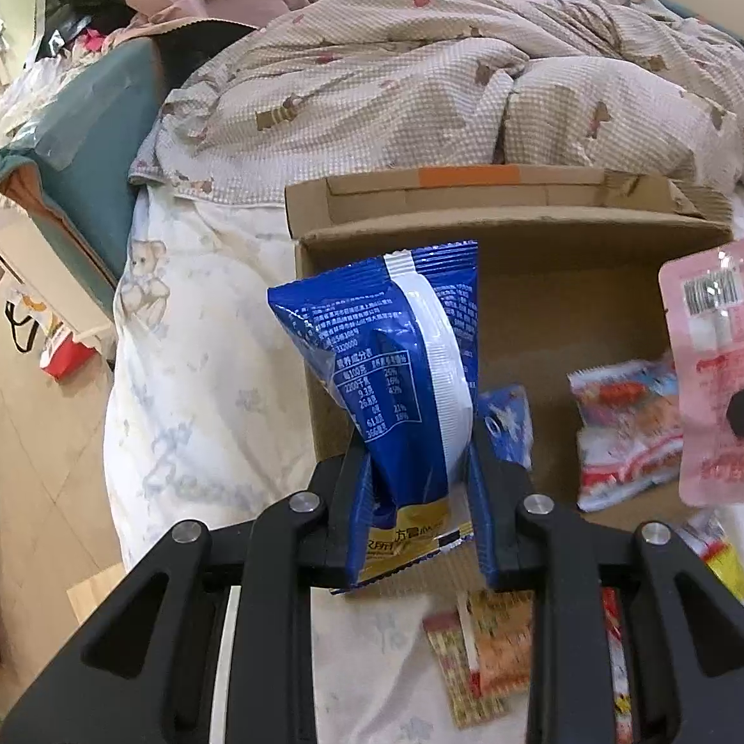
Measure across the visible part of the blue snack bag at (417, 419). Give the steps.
Physical size ≈ 8.3 cm
Endpoints: (368, 259), (447, 516)
Size in pixels = √((447 - 368)² + (516 - 259)²) = 269 px
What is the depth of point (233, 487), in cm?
25.8
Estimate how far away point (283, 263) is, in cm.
37.9
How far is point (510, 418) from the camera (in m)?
0.237
